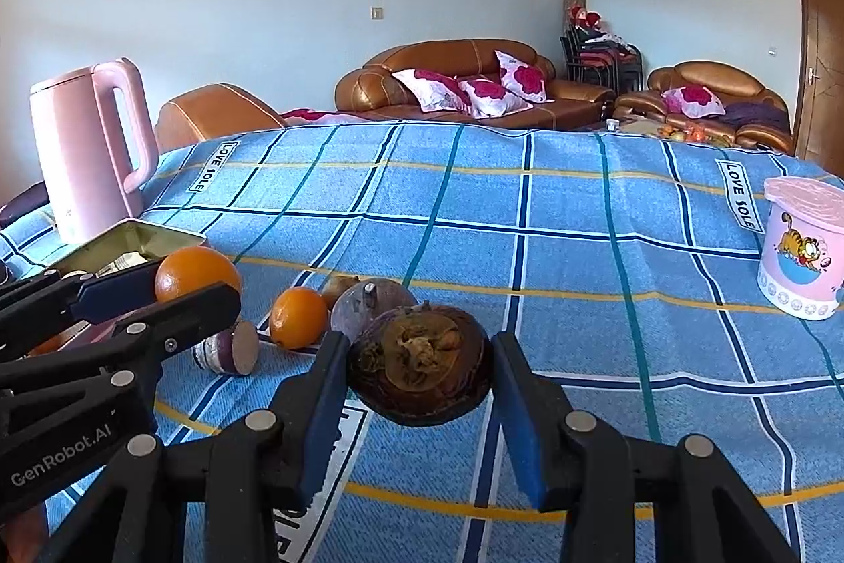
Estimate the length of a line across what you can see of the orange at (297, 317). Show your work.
True span ≈ 3.5 cm
Edge pixels: (290, 288), (304, 346)
Apparent span = √((304 - 290)² + (346 - 288)²) = 60 px
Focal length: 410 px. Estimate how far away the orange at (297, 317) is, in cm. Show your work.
Depth = focal length · true span / apparent span = 410 · 3.5 / 60 = 23.9 cm
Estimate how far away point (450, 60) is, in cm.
273.7
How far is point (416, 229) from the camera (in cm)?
34.8
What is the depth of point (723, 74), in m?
2.590
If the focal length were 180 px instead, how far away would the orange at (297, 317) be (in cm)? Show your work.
Depth = focal length · true span / apparent span = 180 · 3.5 / 60 = 10.5 cm
